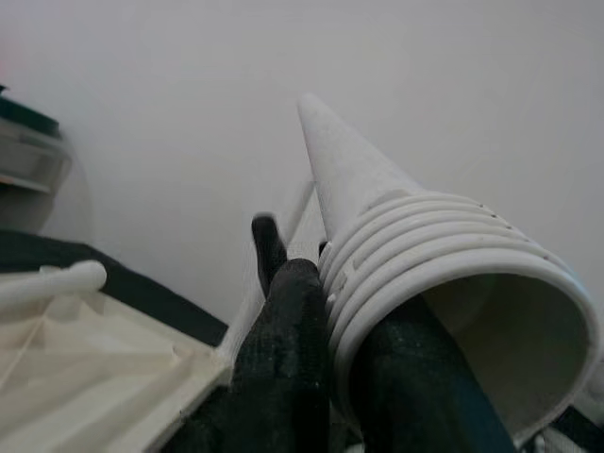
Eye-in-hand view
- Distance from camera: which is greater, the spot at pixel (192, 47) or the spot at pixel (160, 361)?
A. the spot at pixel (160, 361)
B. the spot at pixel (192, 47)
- B. the spot at pixel (192, 47)
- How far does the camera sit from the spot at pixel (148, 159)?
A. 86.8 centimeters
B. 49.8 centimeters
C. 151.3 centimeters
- A. 86.8 centimeters
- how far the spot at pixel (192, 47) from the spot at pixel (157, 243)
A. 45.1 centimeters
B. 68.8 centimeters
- A. 45.1 centimeters
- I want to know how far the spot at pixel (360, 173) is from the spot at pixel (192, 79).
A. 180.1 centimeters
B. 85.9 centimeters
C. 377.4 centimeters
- B. 85.9 centimeters
